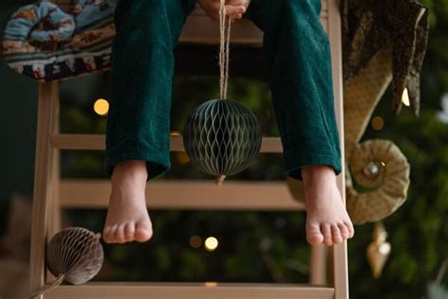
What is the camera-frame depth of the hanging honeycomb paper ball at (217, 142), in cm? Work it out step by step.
Opposite edges: (182, 137), (261, 137)
Real span parallel to the image plane ≈ 10.4 cm
Span in the image = 261 - 182 = 79 px
Focal length ≈ 1090 px
Distance = focal length · real span / span in the image = 1090 · 10.4 / 79 = 143.5 cm
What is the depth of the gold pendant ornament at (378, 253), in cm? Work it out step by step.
Opposite edges: (380, 221), (375, 278)
Real span parallel to the image plane ≈ 10.2 cm
Span in the image = √((380 - 375)² + (278 - 221)²) = 57 px
Distance = focal length · real span / span in the image = 1090 · 10.2 / 57 = 195.1 cm
